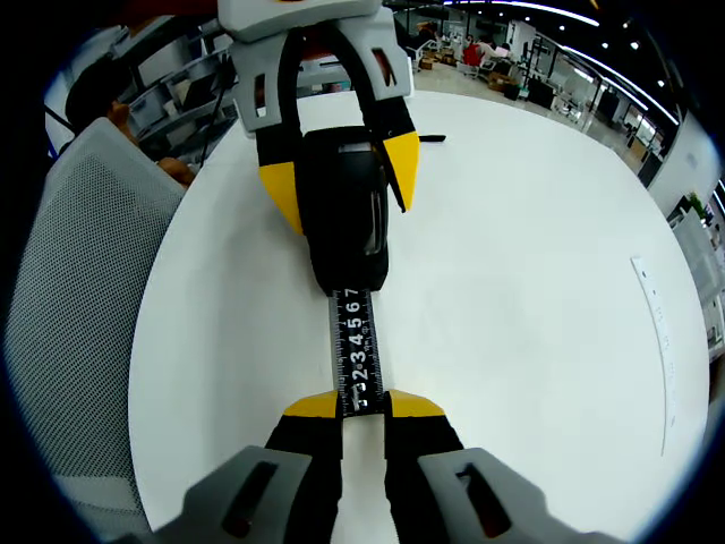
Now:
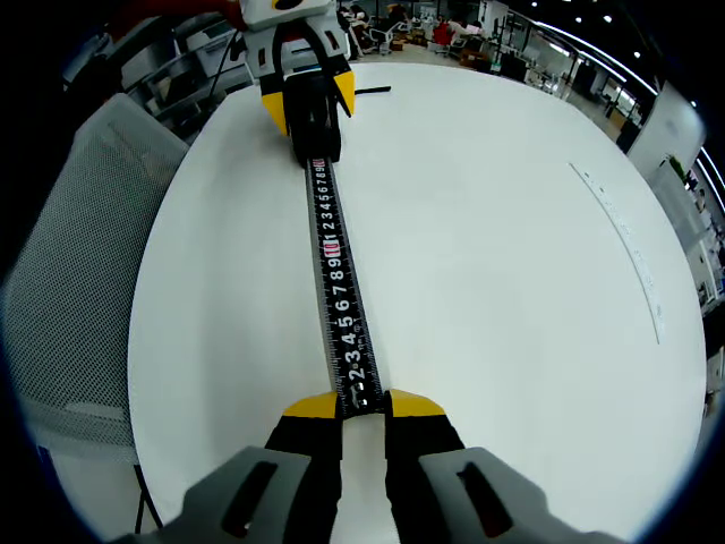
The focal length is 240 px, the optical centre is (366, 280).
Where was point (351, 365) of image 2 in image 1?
moved
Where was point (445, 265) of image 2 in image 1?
hidden
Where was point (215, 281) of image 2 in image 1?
[221, 450]
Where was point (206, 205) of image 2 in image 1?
[196, 320]
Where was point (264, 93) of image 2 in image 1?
[263, 163]
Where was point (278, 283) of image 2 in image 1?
hidden
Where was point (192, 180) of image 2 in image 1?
[179, 260]
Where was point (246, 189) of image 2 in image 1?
[246, 313]
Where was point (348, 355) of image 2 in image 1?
moved
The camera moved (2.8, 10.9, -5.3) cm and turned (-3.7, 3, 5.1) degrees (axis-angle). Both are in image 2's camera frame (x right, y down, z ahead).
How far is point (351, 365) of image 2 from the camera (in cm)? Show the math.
Same point in image 1: it moved, so can't triangulate
Estimated depth ≈ 12.0 cm
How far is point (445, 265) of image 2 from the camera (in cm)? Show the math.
Same point in image 1: hidden, so can't triangulate
Estimated depth ≈ 16.0 cm
